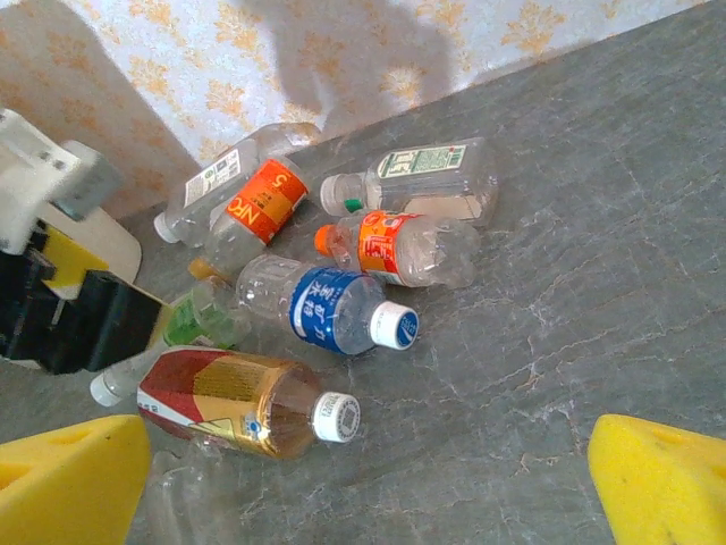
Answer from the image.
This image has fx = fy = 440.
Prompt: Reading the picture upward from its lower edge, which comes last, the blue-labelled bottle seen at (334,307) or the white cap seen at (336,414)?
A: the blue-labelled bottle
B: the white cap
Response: A

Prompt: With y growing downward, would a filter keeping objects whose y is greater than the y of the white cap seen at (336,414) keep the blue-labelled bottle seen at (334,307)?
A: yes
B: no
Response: B

